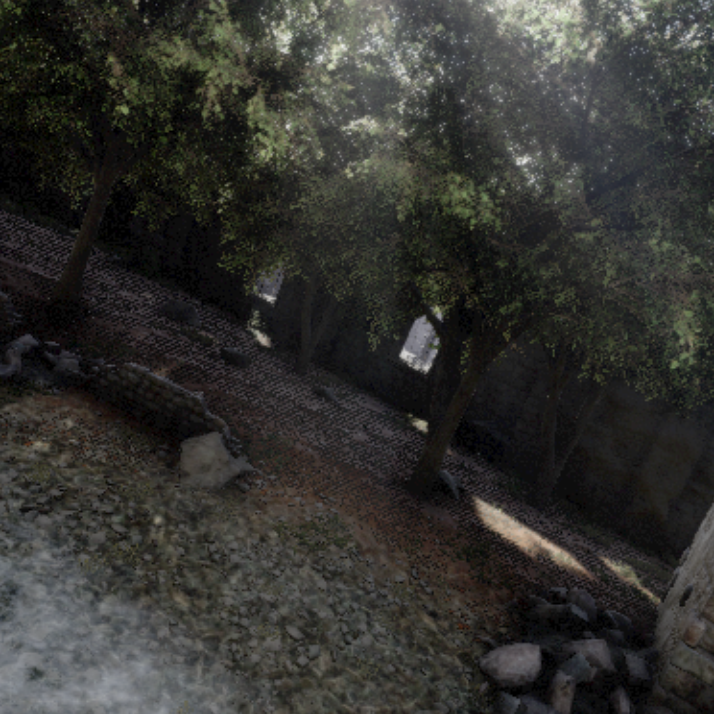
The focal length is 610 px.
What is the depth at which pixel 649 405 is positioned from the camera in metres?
21.6

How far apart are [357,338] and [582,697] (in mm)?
19521

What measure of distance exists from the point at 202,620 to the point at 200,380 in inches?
305

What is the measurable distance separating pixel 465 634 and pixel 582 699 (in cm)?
195

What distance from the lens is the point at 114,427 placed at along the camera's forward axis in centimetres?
1178

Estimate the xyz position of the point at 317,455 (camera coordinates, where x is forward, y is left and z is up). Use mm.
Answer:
(13383, 858, -2237)

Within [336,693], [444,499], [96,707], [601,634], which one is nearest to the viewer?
[96,707]

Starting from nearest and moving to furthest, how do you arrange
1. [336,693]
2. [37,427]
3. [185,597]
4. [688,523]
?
[336,693], [185,597], [37,427], [688,523]

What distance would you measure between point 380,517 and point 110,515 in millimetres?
4992

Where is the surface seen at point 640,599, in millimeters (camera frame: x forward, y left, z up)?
(13550, -6572, -5678)

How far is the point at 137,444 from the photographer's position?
442 inches

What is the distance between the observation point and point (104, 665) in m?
6.94

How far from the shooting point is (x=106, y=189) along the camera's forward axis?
14.9 m

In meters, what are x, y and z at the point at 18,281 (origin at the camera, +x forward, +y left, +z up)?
(16.71, 8.87, 1.88)

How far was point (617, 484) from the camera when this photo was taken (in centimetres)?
2185

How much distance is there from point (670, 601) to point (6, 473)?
1255cm

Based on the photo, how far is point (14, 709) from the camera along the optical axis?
6087mm

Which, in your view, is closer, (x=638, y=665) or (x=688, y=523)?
(x=638, y=665)

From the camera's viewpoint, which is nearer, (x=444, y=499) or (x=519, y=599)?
(x=519, y=599)

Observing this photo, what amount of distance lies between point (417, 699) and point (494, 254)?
8.07 m

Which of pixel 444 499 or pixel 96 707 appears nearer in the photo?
pixel 96 707

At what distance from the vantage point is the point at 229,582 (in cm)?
889

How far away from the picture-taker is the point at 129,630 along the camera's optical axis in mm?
7491
